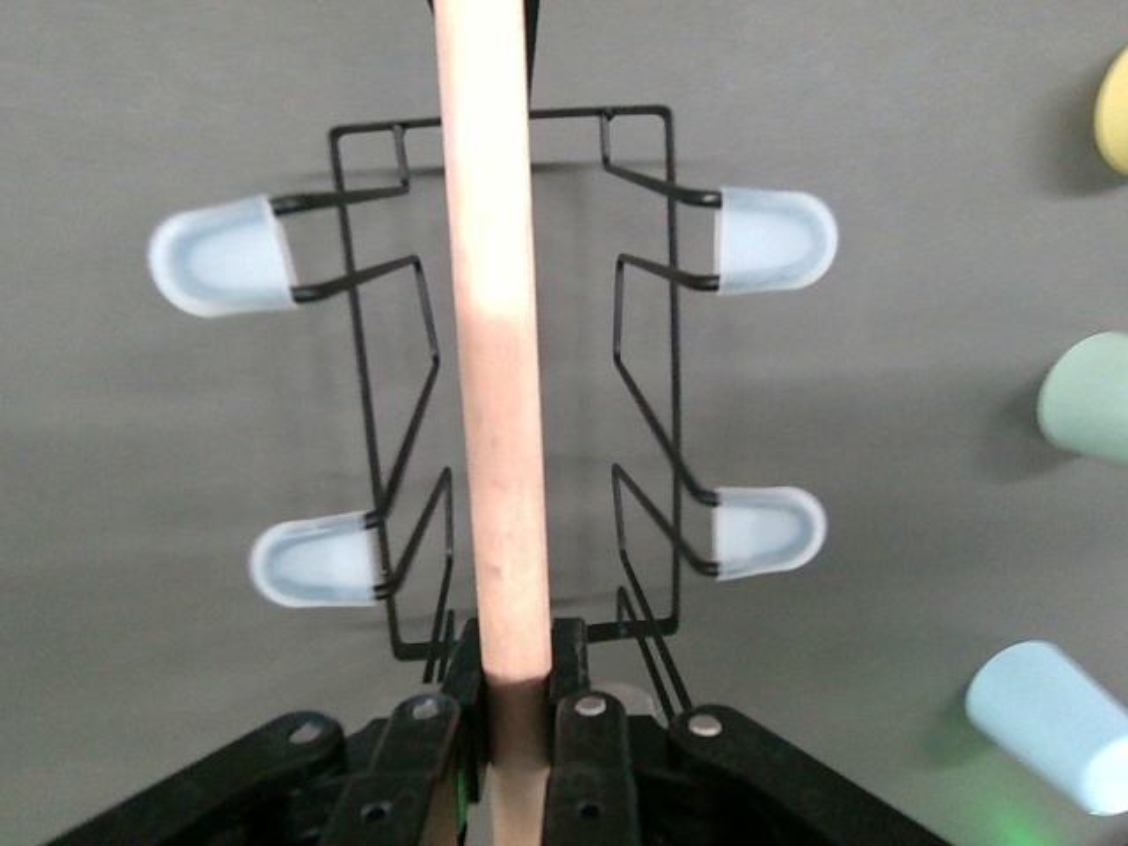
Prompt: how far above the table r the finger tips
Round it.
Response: About 8 inches.

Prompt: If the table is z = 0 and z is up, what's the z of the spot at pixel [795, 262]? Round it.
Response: About 8 inches.

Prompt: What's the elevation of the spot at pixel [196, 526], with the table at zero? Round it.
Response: About 0 inches.

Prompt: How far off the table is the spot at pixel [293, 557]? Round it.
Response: About 8 inches.

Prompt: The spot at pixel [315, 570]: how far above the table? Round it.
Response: About 8 inches.

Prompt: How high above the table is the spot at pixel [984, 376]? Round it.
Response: About 0 inches.

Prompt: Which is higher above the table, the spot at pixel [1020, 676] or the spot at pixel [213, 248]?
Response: The spot at pixel [213, 248].

